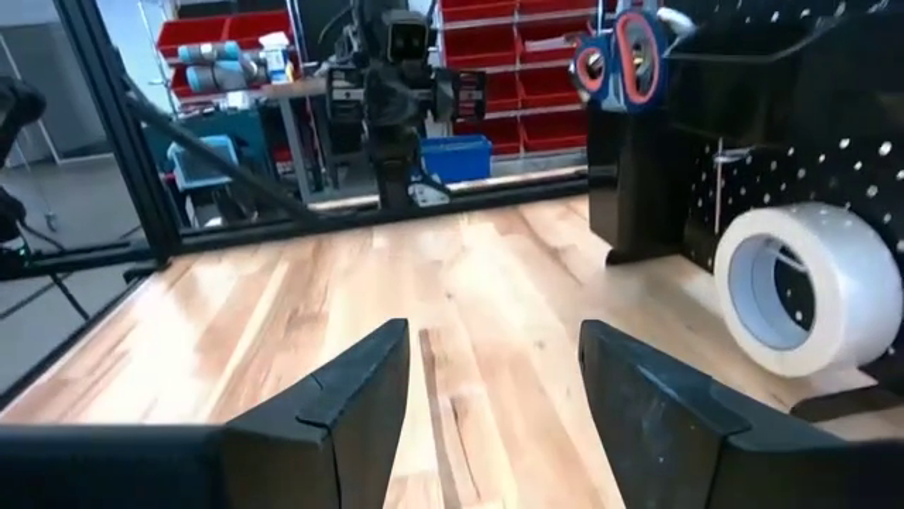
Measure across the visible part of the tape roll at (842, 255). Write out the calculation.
Physical span ≈ 10.4 cm
Edge pixels: (794, 205), (825, 369)
Apparent span = √((825 - 794)² + (369 - 205)²) = 167 px
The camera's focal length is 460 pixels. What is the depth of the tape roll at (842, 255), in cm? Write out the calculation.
Distance from the camera = focal length × physical span / apparent span = 460 × 10.4 / 167 = 28.6 cm
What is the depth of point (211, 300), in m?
0.548
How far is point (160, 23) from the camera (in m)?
4.348
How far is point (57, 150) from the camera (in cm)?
493.7
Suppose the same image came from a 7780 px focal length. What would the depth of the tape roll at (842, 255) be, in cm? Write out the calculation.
Distance from the camera = focal length × physical span / apparent span = 7780 × 10.4 / 167 = 484.5 cm
